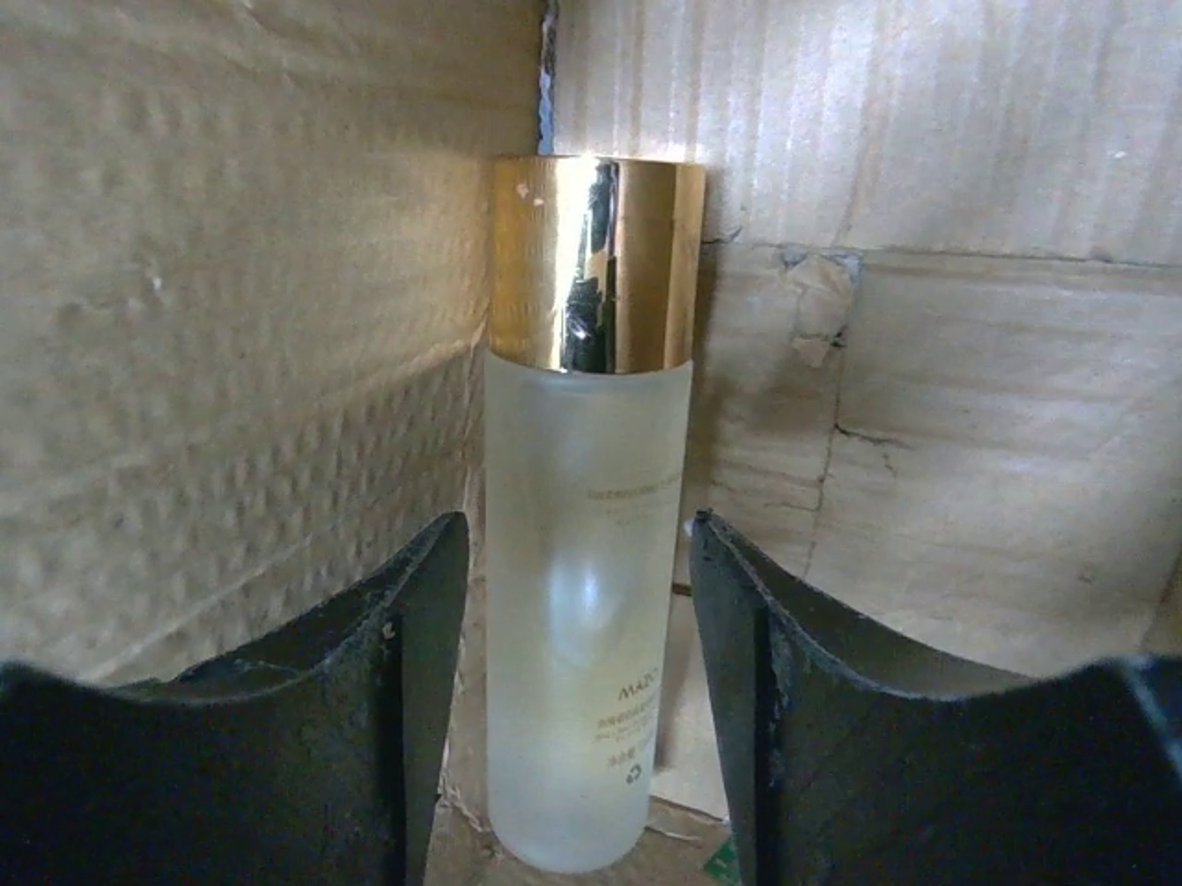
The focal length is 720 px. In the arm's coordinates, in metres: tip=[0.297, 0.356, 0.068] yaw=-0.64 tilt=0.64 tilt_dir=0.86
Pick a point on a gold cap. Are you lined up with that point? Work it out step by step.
Gold cap: pixel (593, 263)
Where the gripper would land if lowered vertically: (575, 521)
Offset right in the picture ≈ 0.004 m
Offset up in the picture ≈ 0.053 m
Picture right, in the arm's axes = (cos(yaw), sin(yaw)) = (cos(-0.64), sin(-0.64)) = (0.802, -0.597)
Picture up, in the arm's axes = (-sin(yaw), cos(yaw)) = (0.597, 0.802)
Move = offset right × picture right + offset up × picture up = 0.004 × (0.802, -0.597) + 0.053 × (0.597, 0.802) = (0.035, 0.040) m
Target = tip + move = (0.297, 0.356) + (0.035, 0.040) = (0.332, 0.396) m
Length of the move = √(0.035² + 0.040²) = 0.053 m
Lined up (within 0.02 m)? 0.053 ≥ 0.02, so no
